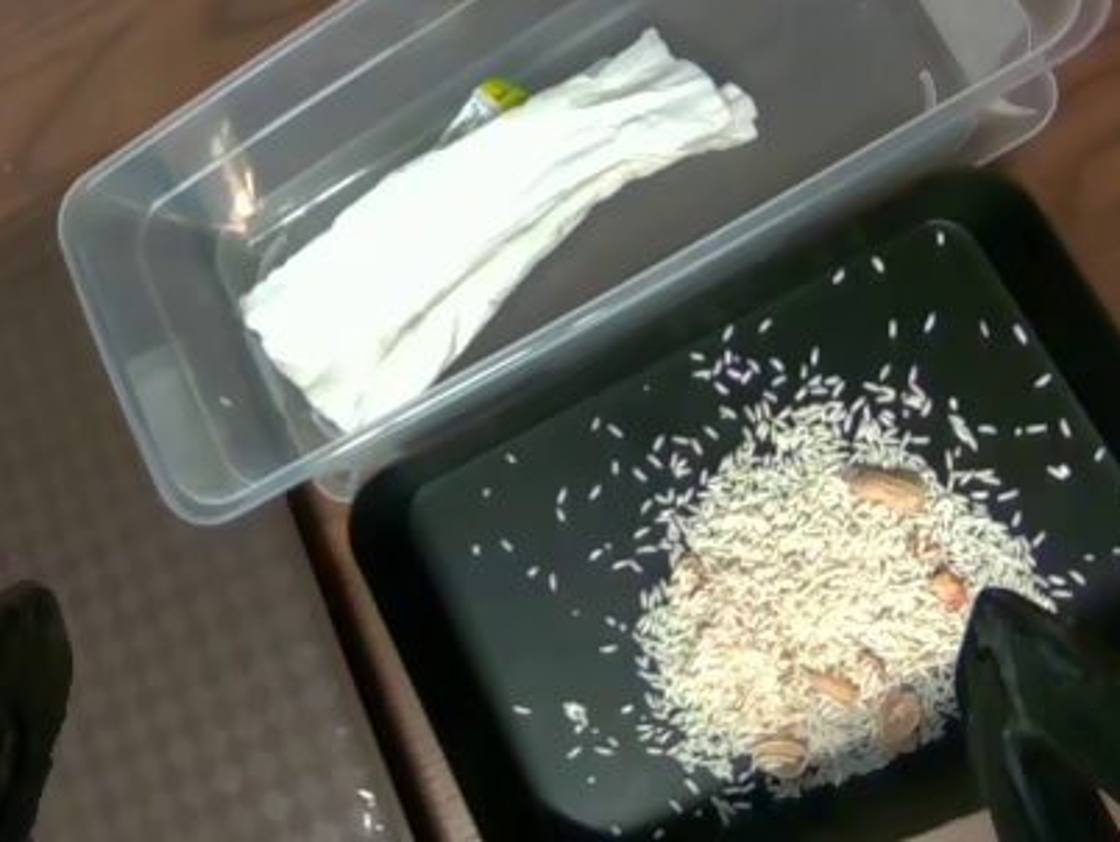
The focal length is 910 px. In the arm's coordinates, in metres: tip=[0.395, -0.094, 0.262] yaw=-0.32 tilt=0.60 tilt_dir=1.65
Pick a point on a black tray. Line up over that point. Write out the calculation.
Black tray: pixel (500, 637)
Going straight down, the gripper lands at: (681, 509)
Error right in the picture ≈ -0.073 m
Error up in the picture ≈ -0.053 m
Picture right, in the arm's axes = (cos(yaw), sin(yaw)) = (cos(-0.32), sin(-0.32)) = (0.949, -0.315)
Picture up, in the arm's axes = (-sin(yaw), cos(yaw)) = (0.315, 0.949)
Move = error right * picture right + error up * picture up = -0.073 * (0.949, -0.315) + (-0.053) * (0.315, 0.949) = (-0.086, -0.027) m
Goal = tip + move = (0.395, -0.094) + (-0.086, -0.027) = (0.309, -0.121) m
Length of the move = sqrt((-0.086)^2 + (-0.027)^2) = 0.090 m
Lined up before moving (within 0.02 m)? 0.090 >= 0.02, so no
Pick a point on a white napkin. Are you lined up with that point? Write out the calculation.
White napkin: pixel (371, 310)
Going straight down, the gripper lands at: (681, 509)
Error right in the picture ≈ -0.113 m
Error up in the picture ≈ 0.075 m
Picture right, in the arm's axes = (cos(yaw), sin(yaw)) = (cos(-0.32), sin(-0.32)) = (0.949, -0.315)
Picture up, in the arm's axes = (-sin(yaw), cos(yaw)) = (0.315, 0.949)
Move = error right * picture right + error up * picture up = -0.113 * (0.949, -0.315) + 0.075 * (0.315, 0.949) = (-0.084, 0.107) m
Goal = tip + move = (0.395, -0.094) + (-0.084, 0.107) = (0.311, 0.013) m
Length of the move = sqrt((-0.084)^2 + 0.107^2) = 0.136 m
Lined up (within 0.02 m)? 0.136 >= 0.02, so no
